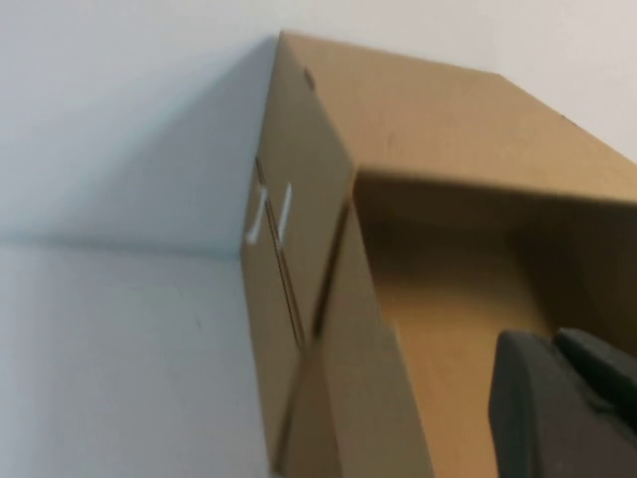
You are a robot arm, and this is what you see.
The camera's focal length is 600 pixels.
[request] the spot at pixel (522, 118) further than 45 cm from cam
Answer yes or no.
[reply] Yes
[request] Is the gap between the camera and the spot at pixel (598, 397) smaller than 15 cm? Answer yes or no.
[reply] Yes
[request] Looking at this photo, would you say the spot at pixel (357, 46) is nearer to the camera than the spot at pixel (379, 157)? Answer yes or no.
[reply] No
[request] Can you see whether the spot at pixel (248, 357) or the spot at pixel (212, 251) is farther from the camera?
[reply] spot at pixel (212, 251)
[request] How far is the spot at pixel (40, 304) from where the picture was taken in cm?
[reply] 66.5
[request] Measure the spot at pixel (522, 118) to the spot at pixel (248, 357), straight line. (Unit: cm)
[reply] 37.0
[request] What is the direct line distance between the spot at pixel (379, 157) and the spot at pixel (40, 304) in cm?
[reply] 44.1
